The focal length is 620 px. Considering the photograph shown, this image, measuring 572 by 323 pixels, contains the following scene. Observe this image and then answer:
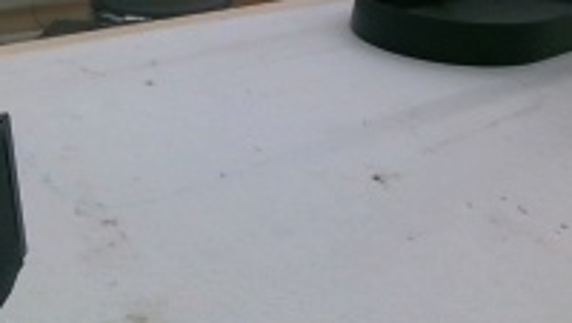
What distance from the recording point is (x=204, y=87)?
1.176 ft

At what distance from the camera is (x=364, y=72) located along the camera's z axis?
0.40m

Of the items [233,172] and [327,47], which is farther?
[327,47]

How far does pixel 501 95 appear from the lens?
1.228 feet

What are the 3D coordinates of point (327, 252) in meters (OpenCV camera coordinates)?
(0.014, 0.032, 0.226)

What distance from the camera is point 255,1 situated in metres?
2.38

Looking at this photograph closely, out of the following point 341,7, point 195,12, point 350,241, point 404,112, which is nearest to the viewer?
point 350,241

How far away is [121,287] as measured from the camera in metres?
0.20

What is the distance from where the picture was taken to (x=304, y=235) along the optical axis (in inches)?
9.23

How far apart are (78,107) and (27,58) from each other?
0.09 m

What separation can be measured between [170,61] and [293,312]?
239mm

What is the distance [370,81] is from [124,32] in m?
0.19

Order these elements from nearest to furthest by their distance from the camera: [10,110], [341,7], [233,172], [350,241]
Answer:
1. [350,241]
2. [233,172]
3. [10,110]
4. [341,7]

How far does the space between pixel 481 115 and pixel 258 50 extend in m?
0.16

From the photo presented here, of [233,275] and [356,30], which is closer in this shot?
[233,275]

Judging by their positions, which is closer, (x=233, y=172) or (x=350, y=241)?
(x=350, y=241)

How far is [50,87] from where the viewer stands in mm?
349

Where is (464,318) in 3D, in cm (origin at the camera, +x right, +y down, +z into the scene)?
(5.5, 4.9, 20.1)

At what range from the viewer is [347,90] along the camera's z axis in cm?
36.7

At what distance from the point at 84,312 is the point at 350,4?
1.394ft

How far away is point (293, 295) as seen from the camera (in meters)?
0.20

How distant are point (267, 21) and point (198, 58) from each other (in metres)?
0.10

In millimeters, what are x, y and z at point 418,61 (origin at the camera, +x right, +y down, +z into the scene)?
(89, -68, 420)
